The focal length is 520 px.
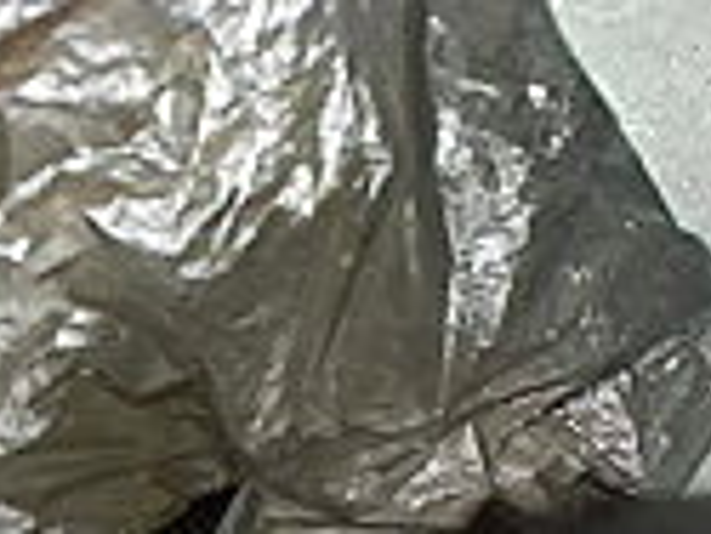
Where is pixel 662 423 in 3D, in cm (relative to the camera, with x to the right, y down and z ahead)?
(8.1, 4.2, 14.2)

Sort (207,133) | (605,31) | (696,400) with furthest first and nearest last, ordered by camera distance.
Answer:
1. (605,31)
2. (696,400)
3. (207,133)

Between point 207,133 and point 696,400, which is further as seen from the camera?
point 696,400

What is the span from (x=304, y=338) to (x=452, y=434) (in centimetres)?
4.3

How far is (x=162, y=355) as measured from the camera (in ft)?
0.379

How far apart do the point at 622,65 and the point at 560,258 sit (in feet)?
1.028

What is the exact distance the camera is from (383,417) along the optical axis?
123mm

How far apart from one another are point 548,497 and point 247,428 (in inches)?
3.03

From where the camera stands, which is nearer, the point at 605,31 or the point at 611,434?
the point at 611,434

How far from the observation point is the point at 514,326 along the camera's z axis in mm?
126

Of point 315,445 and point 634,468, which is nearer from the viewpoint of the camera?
point 315,445

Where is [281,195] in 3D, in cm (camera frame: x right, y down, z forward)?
(-1.7, -1.6, 11.9)

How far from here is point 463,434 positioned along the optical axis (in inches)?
5.01

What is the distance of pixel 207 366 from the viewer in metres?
0.117

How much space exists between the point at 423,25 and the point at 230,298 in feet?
0.263

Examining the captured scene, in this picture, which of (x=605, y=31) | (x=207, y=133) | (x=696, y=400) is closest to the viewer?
(x=207, y=133)

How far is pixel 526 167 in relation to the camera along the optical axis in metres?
0.128

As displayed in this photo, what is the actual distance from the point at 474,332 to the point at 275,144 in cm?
6.4

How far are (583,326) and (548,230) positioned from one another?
2.5 cm

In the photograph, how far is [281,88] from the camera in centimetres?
11.9

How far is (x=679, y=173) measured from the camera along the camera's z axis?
0.402 metres

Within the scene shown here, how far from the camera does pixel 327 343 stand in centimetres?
12.0

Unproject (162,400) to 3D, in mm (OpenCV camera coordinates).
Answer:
(-45, 31, 117)
